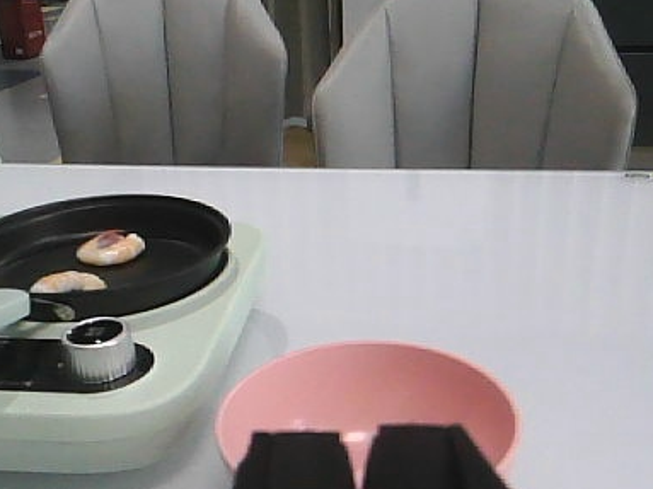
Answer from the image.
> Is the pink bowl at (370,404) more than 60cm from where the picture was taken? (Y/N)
N
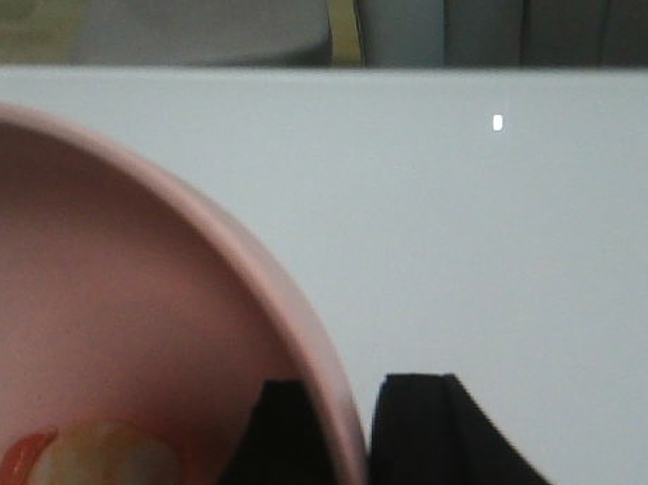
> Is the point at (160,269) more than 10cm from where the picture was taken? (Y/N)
Y
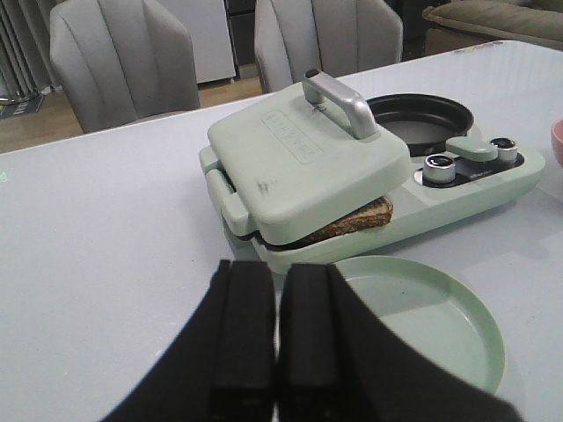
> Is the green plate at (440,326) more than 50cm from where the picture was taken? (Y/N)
N
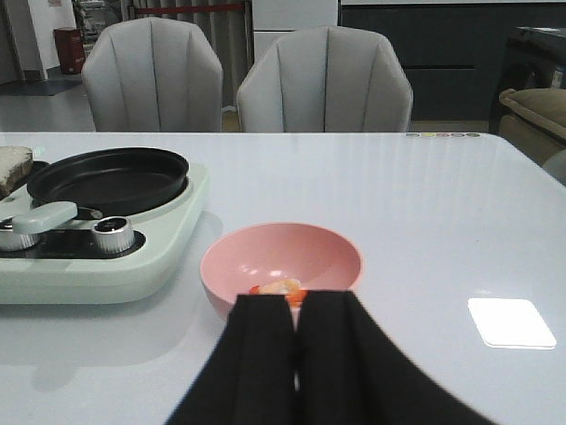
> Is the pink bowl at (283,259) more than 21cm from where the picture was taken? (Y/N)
Y
